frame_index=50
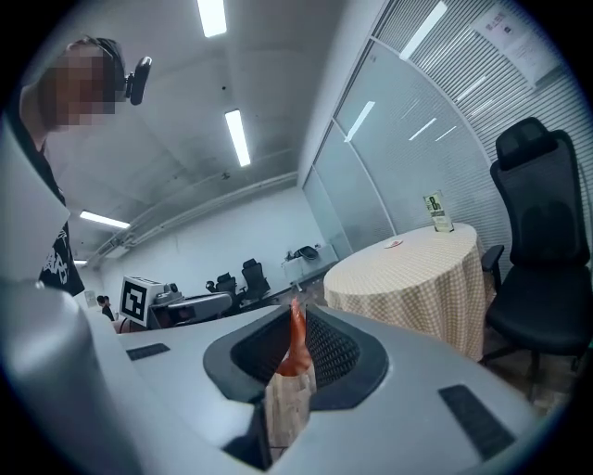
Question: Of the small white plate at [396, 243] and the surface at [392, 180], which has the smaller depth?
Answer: It looks like the small white plate at [396, 243] is nearer.

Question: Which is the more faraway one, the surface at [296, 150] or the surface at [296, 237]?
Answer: It's the surface at [296, 237].

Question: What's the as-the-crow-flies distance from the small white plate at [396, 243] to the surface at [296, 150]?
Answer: Close to 2.94 m.

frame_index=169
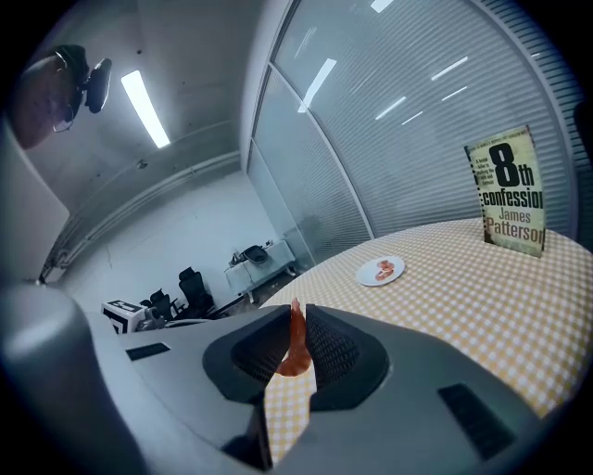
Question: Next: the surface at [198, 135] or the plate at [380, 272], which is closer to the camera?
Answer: Looks like the plate at [380, 272].

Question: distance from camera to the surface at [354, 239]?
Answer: 1.10 m or so.

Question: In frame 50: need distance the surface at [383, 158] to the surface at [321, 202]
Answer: Straight line: 1.74 m.

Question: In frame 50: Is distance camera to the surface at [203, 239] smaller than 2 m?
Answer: no

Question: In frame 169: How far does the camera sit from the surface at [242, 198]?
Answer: 2.84 m from the camera.

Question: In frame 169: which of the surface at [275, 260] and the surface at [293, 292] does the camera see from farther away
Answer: The farther one is the surface at [275, 260].

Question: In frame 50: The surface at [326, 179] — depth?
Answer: Approximately 2.38 m.

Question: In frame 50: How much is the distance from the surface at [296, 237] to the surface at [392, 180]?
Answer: Around 2.66 m, point to point.

